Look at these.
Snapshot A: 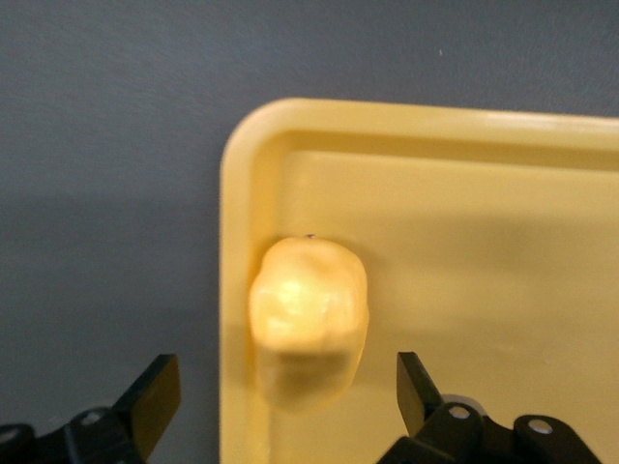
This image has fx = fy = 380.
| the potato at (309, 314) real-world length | 0.088 m |
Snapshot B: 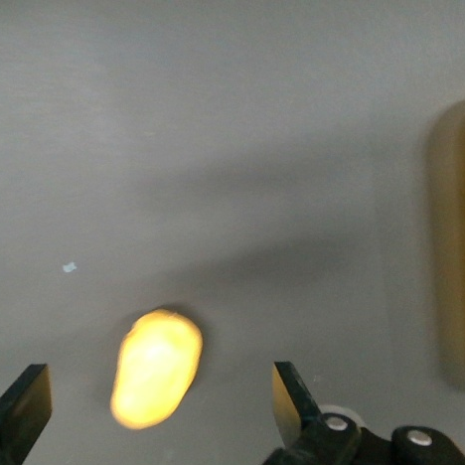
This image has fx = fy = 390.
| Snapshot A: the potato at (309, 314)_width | 0.060 m |
